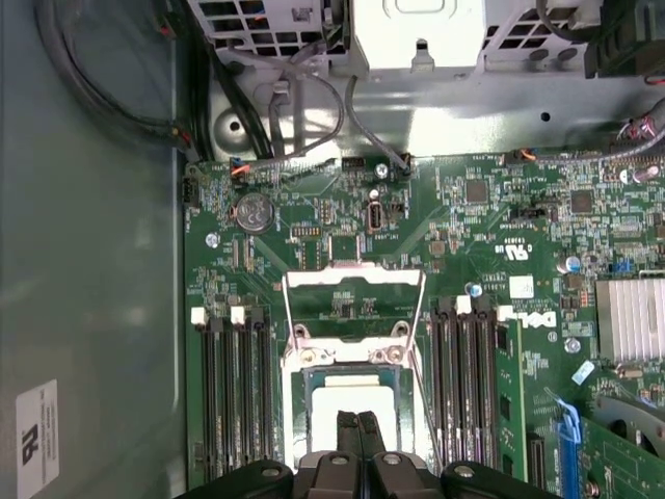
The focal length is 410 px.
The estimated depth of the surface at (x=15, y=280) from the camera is 112 millimetres.
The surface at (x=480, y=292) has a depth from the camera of 217 millimetres.
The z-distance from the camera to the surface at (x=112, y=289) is 161 millimetres.
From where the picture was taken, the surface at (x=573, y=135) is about 241 millimetres away.
